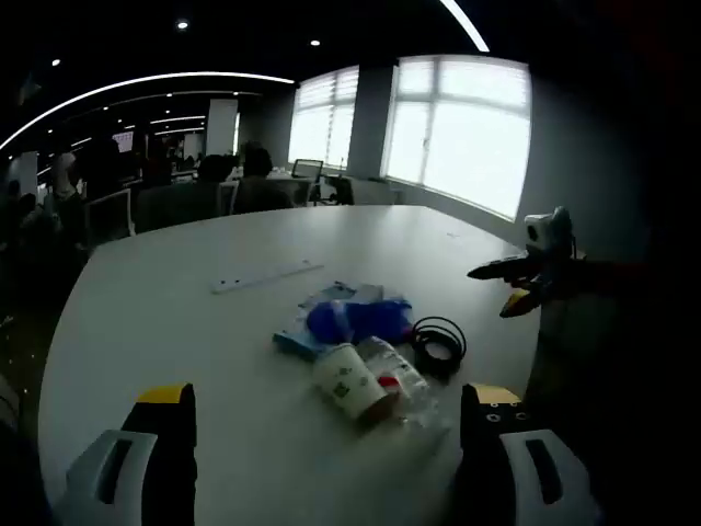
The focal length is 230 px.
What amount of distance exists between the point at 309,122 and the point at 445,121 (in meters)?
2.467

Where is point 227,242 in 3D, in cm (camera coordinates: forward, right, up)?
(68.0, -37.6, 10.7)

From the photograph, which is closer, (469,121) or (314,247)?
(314,247)

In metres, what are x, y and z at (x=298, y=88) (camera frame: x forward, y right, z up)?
(3.284, -0.856, 3.560)

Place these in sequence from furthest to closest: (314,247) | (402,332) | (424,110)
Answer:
(424,110) → (314,247) → (402,332)

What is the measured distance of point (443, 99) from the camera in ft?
5.741

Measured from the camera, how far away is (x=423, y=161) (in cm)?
223.5

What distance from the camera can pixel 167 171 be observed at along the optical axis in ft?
5.464

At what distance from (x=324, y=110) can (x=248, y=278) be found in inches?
143.96

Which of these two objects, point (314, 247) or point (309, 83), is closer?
point (314, 247)

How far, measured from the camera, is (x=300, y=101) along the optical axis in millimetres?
3381

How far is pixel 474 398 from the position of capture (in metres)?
0.081

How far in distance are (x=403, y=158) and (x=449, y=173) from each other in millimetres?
625

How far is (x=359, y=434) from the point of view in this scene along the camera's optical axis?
9.29 inches

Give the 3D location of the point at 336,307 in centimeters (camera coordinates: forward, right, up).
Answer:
(39.0, -1.2, -5.3)

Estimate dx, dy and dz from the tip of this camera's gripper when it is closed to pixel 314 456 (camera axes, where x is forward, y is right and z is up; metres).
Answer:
(0.081, -0.030, -0.156)

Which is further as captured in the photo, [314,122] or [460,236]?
[314,122]

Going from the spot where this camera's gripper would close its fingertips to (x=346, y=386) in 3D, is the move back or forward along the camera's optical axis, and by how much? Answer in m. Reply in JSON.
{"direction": "forward", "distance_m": 0.129}

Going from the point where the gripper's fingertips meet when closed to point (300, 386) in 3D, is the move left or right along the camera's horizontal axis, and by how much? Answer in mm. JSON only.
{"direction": "left", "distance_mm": 57}

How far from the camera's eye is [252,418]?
0.237 metres

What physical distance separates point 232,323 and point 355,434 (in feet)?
0.919

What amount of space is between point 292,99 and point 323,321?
4653 millimetres

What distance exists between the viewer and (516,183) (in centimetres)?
154.0

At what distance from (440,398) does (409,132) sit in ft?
9.013

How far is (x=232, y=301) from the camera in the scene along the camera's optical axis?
17.09 inches

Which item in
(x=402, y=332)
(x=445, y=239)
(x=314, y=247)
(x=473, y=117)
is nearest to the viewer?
(x=402, y=332)

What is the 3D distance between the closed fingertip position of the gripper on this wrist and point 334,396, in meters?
0.161
